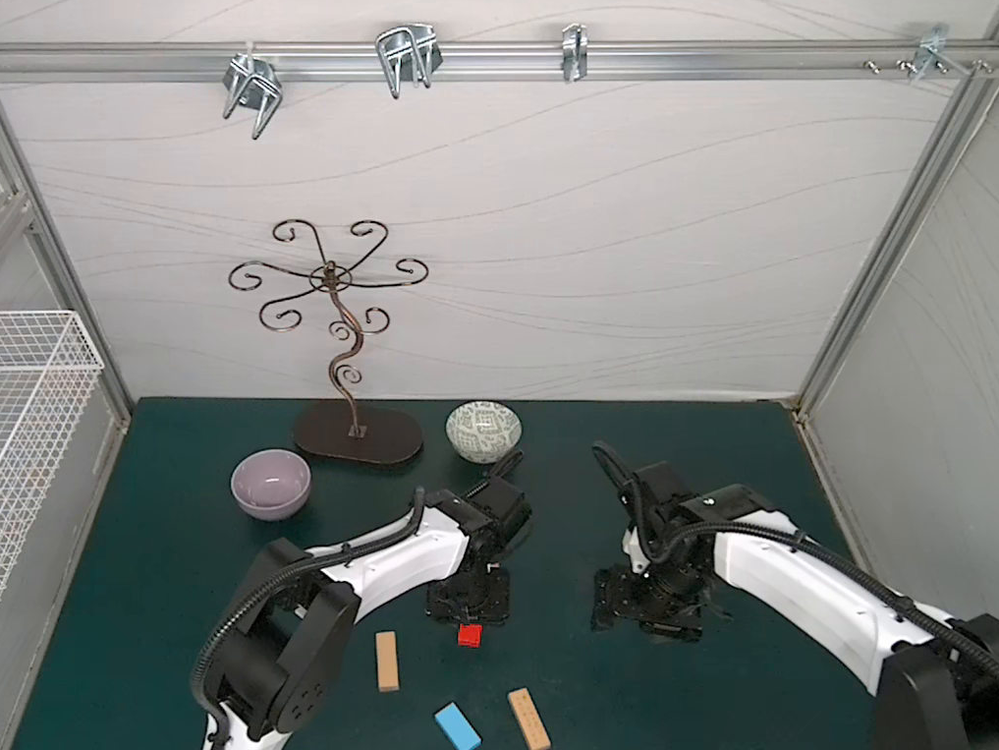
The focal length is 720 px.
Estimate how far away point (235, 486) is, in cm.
105.6
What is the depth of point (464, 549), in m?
0.707
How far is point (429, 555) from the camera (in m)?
0.657
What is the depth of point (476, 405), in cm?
117.7
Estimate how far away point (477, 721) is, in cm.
88.5
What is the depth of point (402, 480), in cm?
114.4
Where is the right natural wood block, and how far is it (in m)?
(536, 739), 0.864 m
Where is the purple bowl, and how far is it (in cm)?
(271, 483), 109.1 cm
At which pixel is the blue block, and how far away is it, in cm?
(460, 731), 87.2 cm
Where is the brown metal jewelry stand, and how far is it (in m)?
(385, 435), 1.179 m
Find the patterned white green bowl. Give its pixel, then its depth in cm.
(481, 432), 118.9 cm
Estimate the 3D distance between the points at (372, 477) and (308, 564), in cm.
59.4
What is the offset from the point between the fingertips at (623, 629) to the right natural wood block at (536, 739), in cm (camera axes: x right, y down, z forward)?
-10.8, 12.9, -1.5
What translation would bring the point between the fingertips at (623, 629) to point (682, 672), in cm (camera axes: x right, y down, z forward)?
8.4, 6.3, 3.4
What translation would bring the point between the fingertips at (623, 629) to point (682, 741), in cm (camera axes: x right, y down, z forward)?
7.3, 13.8, 0.3
